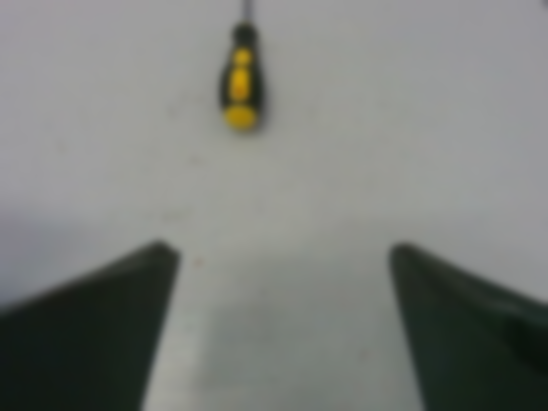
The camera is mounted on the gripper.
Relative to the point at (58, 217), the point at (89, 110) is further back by 0.042 metres.
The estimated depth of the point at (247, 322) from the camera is 0.203 metres.
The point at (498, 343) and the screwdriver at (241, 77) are 0.223 metres apart.
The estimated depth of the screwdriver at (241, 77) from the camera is 0.252 metres.
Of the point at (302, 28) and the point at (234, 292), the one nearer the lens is the point at (234, 292).
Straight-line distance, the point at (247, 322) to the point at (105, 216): 0.112 metres.
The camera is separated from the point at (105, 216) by 0.236 metres.
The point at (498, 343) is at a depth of 0.074 metres.
